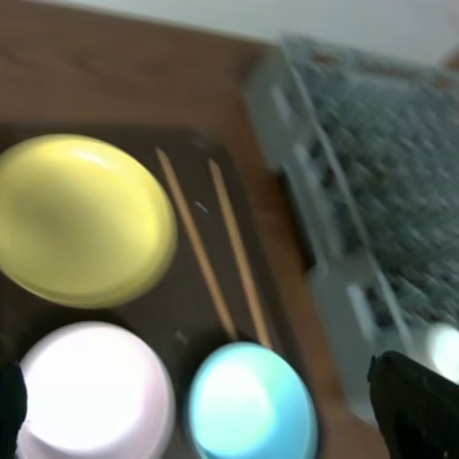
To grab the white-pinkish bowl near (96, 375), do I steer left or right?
left
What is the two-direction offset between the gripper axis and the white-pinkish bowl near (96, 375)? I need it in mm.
left: 84 mm, down: 196 mm
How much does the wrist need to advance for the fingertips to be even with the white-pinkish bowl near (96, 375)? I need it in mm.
193 mm
